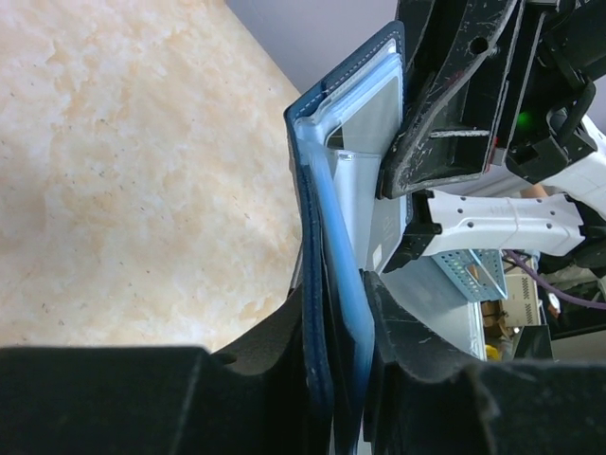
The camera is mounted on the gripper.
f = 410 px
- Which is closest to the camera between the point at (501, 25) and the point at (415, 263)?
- The point at (501, 25)
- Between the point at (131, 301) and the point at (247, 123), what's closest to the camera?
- The point at (131, 301)
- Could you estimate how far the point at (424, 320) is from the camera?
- About 700 millimeters
